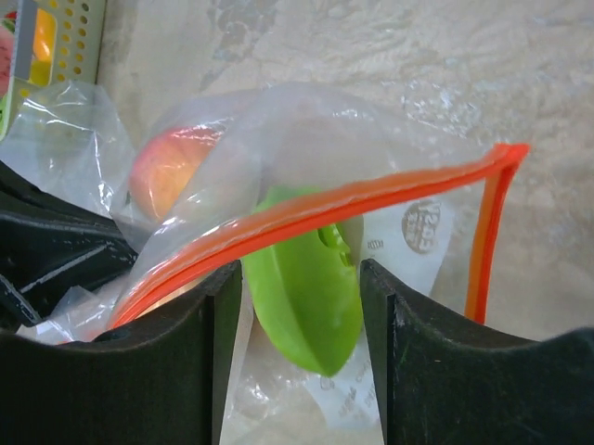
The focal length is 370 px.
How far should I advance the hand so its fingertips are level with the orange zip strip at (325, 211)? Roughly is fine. 2 cm.
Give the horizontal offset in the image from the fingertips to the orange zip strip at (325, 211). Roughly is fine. Right 1 cm.
